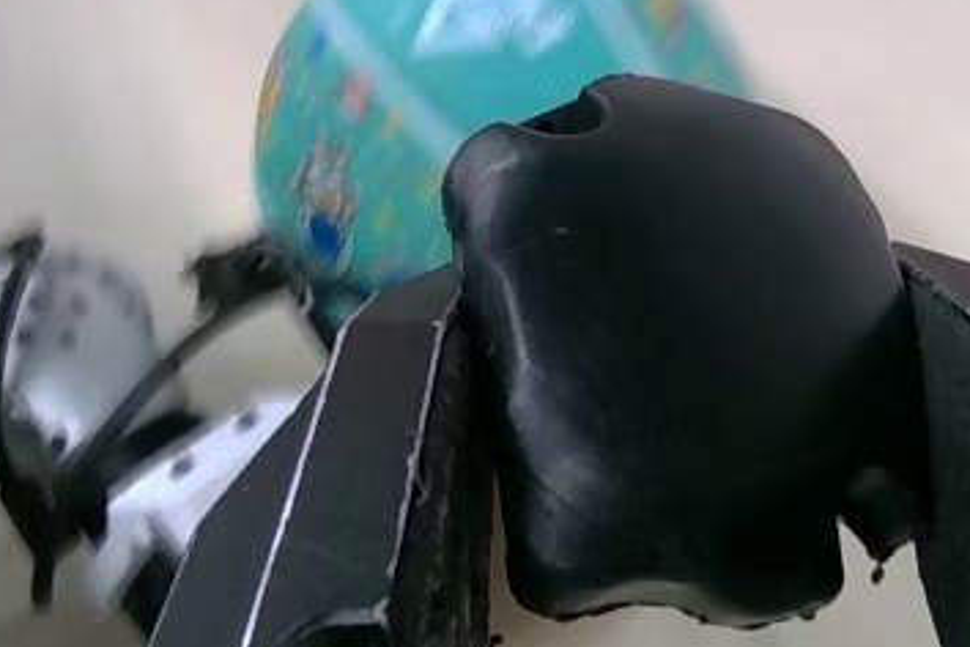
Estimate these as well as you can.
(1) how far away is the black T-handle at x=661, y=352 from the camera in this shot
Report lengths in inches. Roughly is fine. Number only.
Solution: 3
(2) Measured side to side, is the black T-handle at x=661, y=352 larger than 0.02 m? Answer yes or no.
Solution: Yes.
